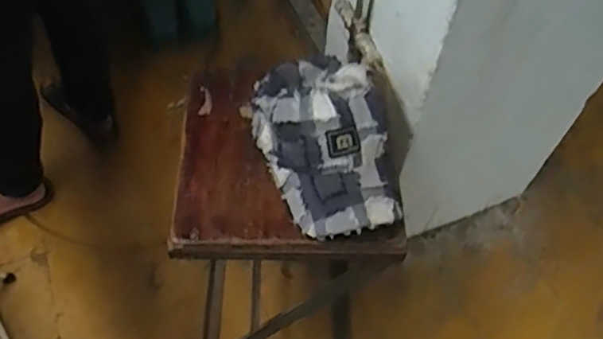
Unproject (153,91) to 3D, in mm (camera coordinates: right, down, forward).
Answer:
(-353, -184, 1423)

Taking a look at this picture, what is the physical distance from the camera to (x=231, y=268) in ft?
4.017

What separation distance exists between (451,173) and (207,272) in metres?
0.528

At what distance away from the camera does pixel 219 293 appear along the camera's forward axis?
3.954 ft

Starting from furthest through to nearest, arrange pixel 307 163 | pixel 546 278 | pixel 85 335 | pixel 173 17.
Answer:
pixel 173 17 > pixel 546 278 > pixel 85 335 > pixel 307 163

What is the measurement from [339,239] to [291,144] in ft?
0.428

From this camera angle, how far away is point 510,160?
1188 millimetres

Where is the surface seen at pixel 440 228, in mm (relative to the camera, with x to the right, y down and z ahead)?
(312, 133, 1346)

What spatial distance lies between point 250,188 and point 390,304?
0.587m

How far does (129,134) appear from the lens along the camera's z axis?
1394mm

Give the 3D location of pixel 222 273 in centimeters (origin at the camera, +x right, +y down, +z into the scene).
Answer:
(-16.2, 21.2, 122.3)

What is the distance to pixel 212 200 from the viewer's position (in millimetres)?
760

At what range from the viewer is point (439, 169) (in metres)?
1.111

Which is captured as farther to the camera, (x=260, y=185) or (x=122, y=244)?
(x=122, y=244)

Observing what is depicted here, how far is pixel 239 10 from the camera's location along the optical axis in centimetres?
173.9

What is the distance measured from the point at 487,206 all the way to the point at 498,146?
0.272m

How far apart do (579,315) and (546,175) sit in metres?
0.363

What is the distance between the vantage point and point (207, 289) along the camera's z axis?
121.2cm

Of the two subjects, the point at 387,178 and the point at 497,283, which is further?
the point at 497,283

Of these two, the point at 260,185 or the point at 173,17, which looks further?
the point at 173,17

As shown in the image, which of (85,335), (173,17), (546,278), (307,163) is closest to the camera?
(307,163)

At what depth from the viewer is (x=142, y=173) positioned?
53.29 inches

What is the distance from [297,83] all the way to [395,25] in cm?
24.2
